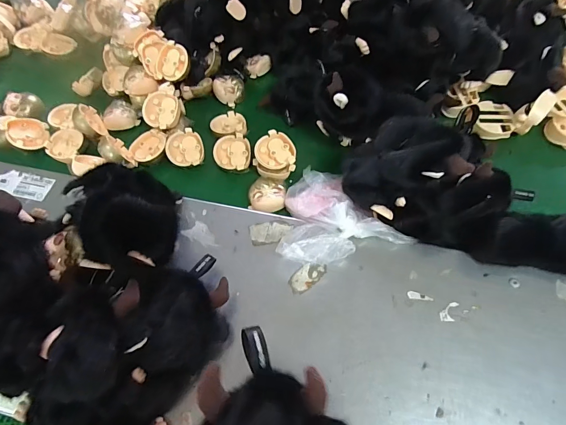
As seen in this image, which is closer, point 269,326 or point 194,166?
point 269,326

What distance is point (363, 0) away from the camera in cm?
44.7

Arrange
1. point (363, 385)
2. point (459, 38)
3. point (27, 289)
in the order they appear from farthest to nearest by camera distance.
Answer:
point (459, 38), point (363, 385), point (27, 289)

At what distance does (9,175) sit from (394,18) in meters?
0.49

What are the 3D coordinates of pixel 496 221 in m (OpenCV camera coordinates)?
(0.199, 0.009, 0.319)

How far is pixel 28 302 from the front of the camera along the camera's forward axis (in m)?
0.26

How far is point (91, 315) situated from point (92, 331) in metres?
0.01

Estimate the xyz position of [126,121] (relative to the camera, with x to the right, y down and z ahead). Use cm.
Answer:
(-21.9, -12.7, 48.1)

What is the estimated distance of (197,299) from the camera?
0.30 metres

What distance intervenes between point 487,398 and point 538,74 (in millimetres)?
387

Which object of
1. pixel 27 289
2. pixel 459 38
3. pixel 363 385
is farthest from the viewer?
pixel 459 38

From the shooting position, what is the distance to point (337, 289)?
13.37 inches

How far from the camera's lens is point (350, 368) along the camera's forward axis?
306 mm

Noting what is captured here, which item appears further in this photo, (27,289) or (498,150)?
(498,150)

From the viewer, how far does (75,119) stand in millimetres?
448

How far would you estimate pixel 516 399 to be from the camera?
289 millimetres

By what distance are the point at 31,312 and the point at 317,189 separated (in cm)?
28.7

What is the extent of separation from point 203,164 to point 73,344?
0.26 m

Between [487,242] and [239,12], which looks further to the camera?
[239,12]

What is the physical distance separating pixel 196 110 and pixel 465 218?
15.23 inches

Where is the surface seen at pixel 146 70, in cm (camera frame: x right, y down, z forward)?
(-19.4, -20.0, 48.5)

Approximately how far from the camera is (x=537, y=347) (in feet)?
1.01

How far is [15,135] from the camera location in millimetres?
444
